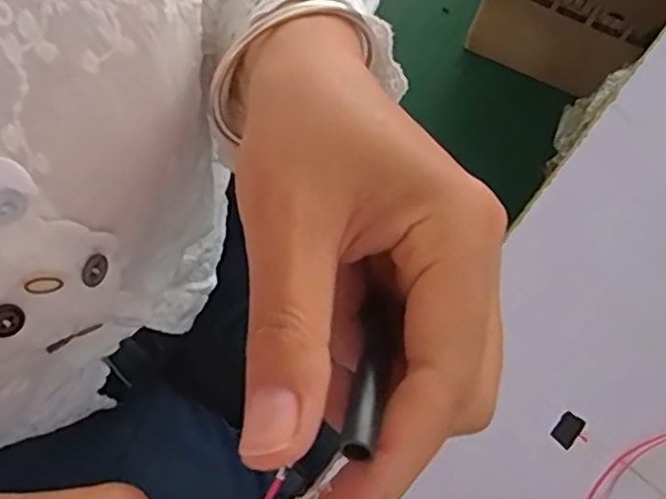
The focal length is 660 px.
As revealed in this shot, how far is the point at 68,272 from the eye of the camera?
0.233m

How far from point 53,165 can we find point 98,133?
0.69 inches

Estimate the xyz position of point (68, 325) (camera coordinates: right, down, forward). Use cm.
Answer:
(-10.5, 3.0, 26.3)

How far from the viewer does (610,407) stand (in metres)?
0.352

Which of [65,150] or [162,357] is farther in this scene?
[162,357]

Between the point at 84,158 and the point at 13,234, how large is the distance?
3.3cm

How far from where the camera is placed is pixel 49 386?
329 millimetres

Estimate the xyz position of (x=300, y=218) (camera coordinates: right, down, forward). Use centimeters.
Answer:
(-0.8, -0.8, 16.9)

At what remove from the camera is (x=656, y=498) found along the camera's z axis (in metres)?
0.340

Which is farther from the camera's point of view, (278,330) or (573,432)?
(573,432)

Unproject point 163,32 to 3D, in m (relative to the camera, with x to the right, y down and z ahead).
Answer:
(-0.056, -0.072, 0.218)

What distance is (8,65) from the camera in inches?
7.51

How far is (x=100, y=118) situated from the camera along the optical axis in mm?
214

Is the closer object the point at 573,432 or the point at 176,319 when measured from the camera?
the point at 573,432

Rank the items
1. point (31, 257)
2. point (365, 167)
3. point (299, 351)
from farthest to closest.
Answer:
point (31, 257) > point (365, 167) > point (299, 351)

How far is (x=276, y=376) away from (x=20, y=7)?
0.128 m

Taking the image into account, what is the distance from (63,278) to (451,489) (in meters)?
0.214

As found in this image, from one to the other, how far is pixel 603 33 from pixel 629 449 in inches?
37.72

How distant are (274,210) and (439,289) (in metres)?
0.048

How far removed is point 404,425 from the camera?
151mm

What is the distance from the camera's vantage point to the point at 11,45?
18.9 centimetres

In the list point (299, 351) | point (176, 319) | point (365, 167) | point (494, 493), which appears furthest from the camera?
point (176, 319)

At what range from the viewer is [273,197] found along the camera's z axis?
0.570 feet
